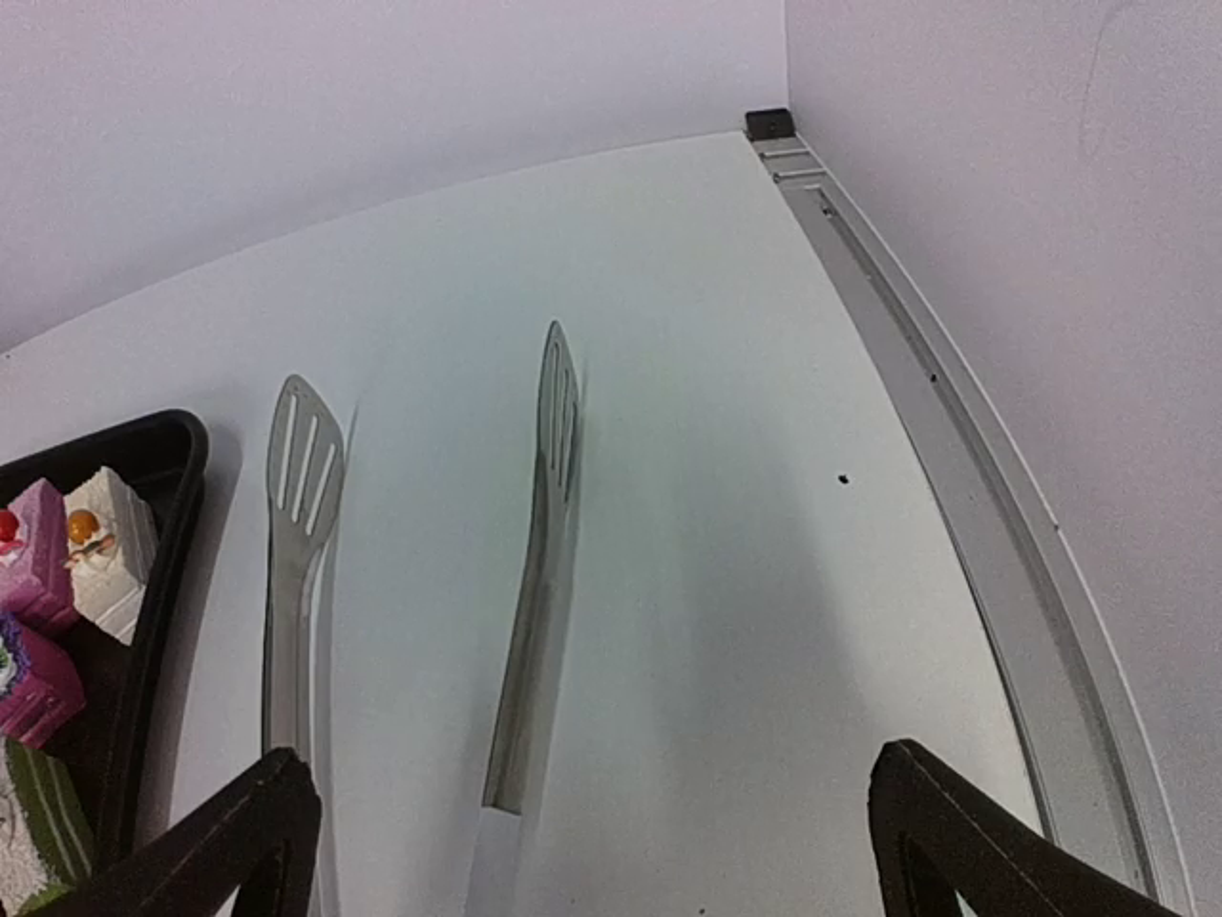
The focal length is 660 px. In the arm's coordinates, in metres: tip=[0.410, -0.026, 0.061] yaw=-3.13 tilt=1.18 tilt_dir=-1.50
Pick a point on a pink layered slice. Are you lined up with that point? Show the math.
Pink layered slice: at (35, 583)
Spot straight below the gripper: (639, 843)
Error right in the image ≈ -0.232 m
Error up in the image ≈ 0.071 m
Image right, in the arm's axes = (cos(yaw), sin(yaw)) = (cos(-3.13), sin(-3.13)) = (-1.000, -0.012)
Image up, in the arm's axes = (-sin(yaw), cos(yaw)) = (0.012, -1.000)
Move = error right × image right + error up × image up = -0.232 × (-1.000, -0.012) + 0.071 × (0.012, -1.000) = (0.233, -0.068) m
Goal = tip + move = (0.410, -0.026) + (0.233, -0.068) = (0.643, -0.094) m
Length of the move = √(0.233² + (-0.068)²) = 0.243 m
Lined up (within 0.02 m)? 0.243 ≥ 0.02, so no
